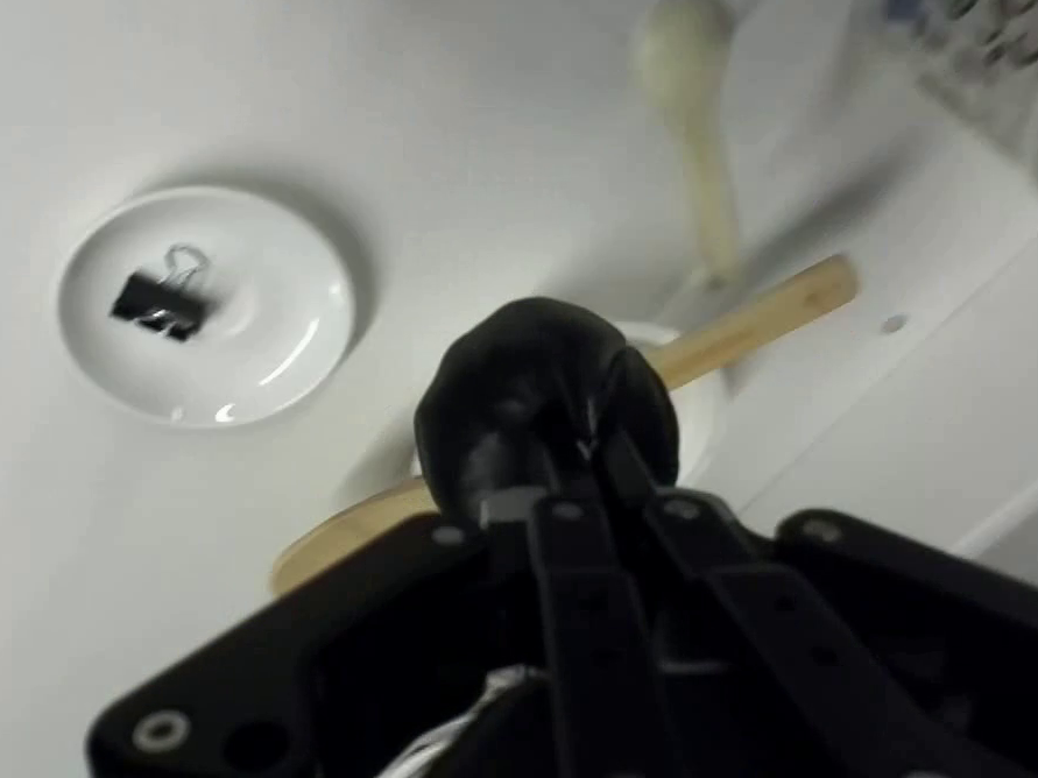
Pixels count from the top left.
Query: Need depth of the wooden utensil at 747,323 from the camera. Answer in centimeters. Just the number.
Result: 39.5
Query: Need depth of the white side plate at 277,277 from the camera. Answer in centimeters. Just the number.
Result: 37.5
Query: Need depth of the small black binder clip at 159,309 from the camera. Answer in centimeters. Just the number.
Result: 36.4
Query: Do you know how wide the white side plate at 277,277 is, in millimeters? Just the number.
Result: 126
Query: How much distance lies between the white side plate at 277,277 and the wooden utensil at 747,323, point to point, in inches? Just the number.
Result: 8.5
